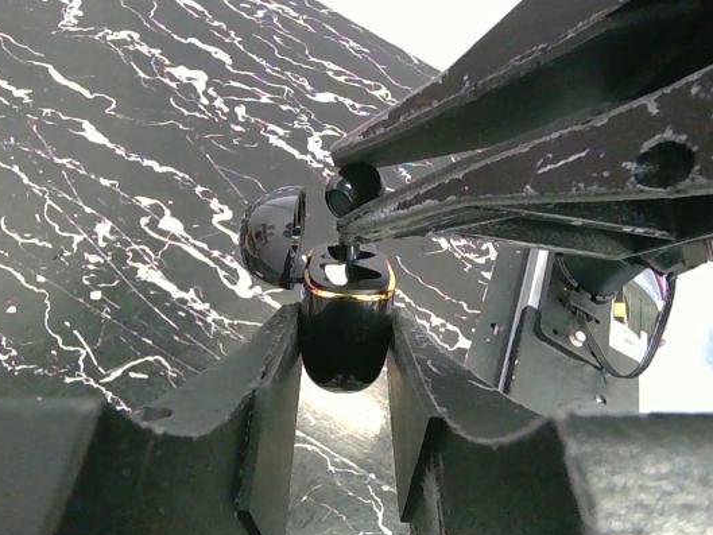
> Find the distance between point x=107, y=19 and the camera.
51.2 centimetres
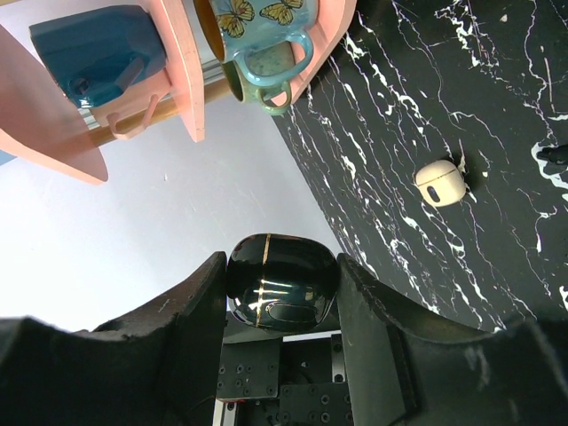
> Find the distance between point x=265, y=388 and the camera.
23.1 centimetres
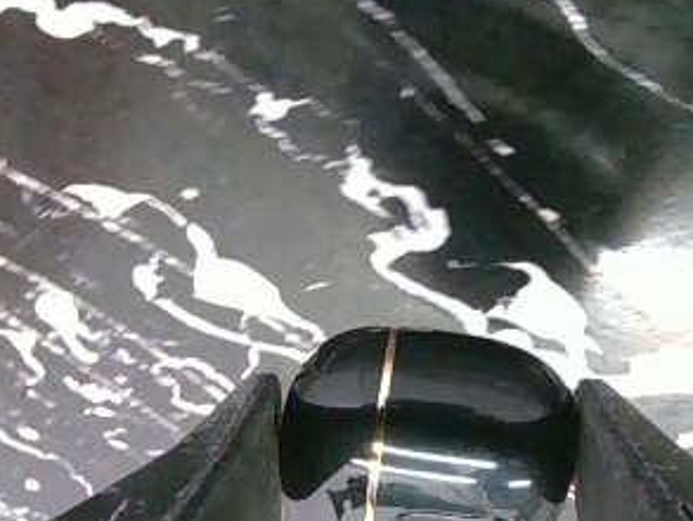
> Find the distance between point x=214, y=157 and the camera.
16.7 centimetres
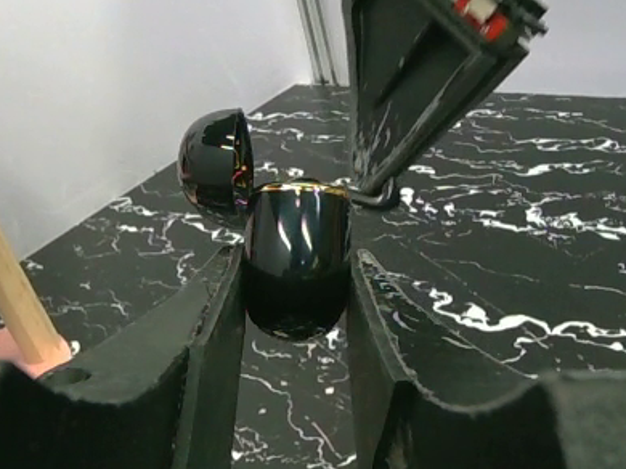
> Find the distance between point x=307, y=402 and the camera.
44.2 centimetres
